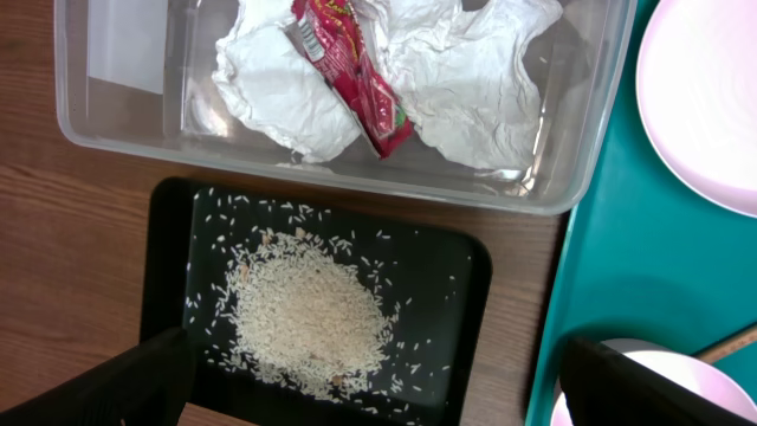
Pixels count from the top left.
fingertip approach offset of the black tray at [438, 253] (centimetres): 18.6
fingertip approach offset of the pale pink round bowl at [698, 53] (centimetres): 19.6
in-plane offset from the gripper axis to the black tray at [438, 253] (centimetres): 4.6 right, 8.8 down
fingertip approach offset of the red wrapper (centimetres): 22.5
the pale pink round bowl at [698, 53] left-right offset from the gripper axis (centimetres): 20.6 right
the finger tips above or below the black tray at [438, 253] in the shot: below
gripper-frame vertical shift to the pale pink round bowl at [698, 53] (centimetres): 5.7 up
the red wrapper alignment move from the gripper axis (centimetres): 3.3 left, 6.5 up
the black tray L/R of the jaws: right
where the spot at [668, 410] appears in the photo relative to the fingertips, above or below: below
